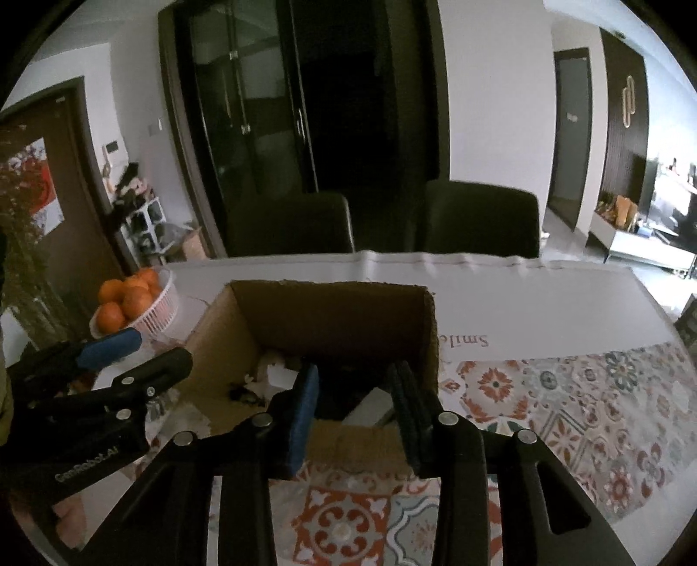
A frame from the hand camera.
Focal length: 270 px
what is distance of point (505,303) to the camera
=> 43.4 centimeters
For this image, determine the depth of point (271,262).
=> 62.3 centimeters
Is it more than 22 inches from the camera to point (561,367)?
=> no
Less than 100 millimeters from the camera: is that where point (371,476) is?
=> no
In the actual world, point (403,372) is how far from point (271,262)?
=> 57.4 centimeters
